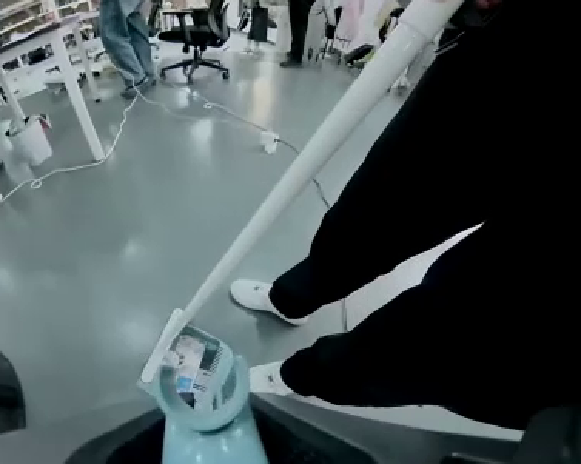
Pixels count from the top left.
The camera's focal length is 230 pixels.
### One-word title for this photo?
Workspace

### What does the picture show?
A light blue gripper is by a long white pole on a shiny grey floor, with a person in black trousers close by and desks, cables and other people in the background.

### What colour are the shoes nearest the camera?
The nearest shoes are white.

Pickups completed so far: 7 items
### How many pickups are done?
7 items

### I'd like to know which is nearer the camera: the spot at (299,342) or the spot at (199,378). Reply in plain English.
Going with the spot at (199,378).

